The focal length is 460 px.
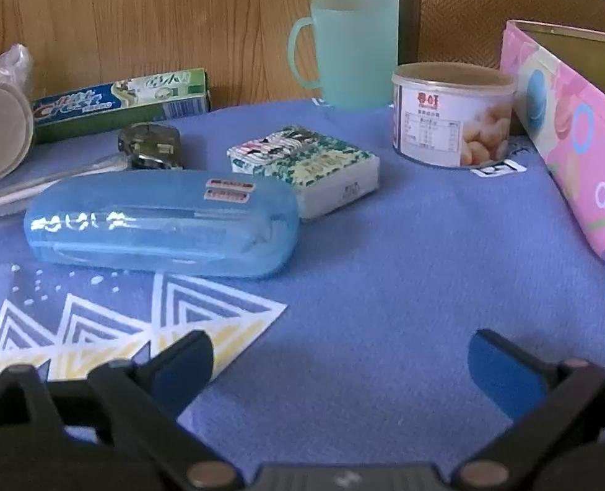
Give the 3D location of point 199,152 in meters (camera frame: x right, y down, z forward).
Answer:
(-0.077, -0.068, 0.332)

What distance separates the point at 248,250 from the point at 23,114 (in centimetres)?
29.8

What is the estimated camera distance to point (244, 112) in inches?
15.94

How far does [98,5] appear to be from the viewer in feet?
1.320

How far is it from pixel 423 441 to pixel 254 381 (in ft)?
0.203

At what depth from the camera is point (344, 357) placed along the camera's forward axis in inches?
6.47

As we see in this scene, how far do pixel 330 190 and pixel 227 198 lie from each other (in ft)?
0.207

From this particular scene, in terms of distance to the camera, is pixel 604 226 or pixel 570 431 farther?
pixel 604 226

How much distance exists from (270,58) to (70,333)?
0.375 metres

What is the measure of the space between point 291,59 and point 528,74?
8.29 inches

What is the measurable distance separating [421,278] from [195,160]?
19.4 cm

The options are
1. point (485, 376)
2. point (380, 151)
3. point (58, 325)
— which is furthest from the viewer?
point (380, 151)

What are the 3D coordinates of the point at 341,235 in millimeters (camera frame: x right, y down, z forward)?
(19, -5, 228)

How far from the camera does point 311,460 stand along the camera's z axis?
0.131 meters

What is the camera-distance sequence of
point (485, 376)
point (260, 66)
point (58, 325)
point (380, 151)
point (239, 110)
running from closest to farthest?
point (485, 376) → point (58, 325) → point (380, 151) → point (239, 110) → point (260, 66)

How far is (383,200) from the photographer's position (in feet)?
0.830

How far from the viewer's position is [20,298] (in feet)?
0.653

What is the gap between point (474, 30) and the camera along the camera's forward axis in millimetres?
441

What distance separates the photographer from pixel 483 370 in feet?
0.404

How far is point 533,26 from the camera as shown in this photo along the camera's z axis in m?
0.381

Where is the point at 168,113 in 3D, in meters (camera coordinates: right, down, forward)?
(-0.128, -0.122, 0.409)

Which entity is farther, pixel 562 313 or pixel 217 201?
pixel 217 201

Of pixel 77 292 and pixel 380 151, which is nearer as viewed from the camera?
pixel 77 292
